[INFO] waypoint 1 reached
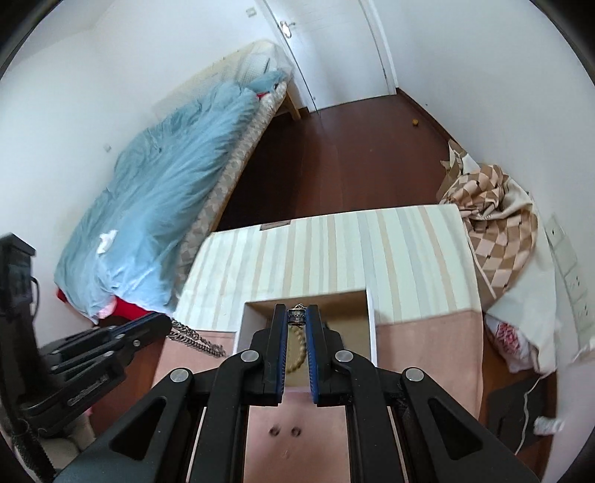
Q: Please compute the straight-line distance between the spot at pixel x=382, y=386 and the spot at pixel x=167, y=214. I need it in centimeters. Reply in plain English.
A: 62.2 cm
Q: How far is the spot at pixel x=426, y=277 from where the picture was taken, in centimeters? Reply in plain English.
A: 31.2 cm.
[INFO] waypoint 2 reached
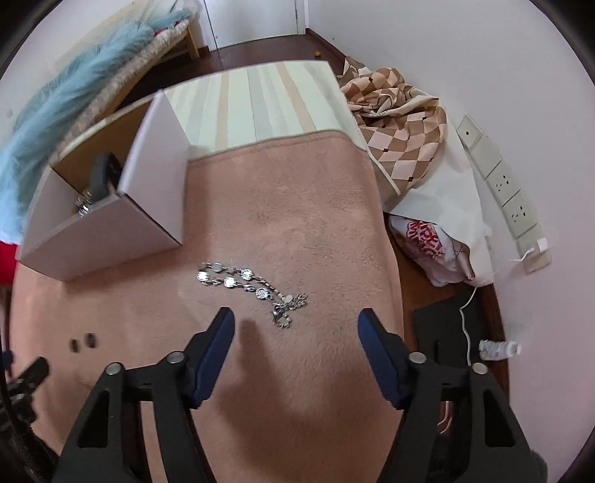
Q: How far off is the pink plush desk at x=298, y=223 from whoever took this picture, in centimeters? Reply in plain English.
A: 15.8 cm or so.
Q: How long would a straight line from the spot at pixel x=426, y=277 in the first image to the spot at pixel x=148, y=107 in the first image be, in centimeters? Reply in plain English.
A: ~308.5 cm
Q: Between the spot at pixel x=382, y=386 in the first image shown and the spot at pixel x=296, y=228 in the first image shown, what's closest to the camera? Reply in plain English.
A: The spot at pixel x=382, y=386 in the first image shown, it seems.
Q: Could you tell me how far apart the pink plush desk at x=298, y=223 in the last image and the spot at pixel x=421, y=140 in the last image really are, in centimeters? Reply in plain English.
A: Estimated: 52.2 cm.
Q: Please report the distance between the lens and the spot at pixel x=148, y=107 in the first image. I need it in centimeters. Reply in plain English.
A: Maybe 190.4 cm.
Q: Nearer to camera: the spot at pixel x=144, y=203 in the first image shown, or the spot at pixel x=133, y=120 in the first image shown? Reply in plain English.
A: It's the spot at pixel x=144, y=203 in the first image shown.
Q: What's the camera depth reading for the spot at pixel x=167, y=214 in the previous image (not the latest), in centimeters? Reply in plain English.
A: Roughly 53.9 cm.
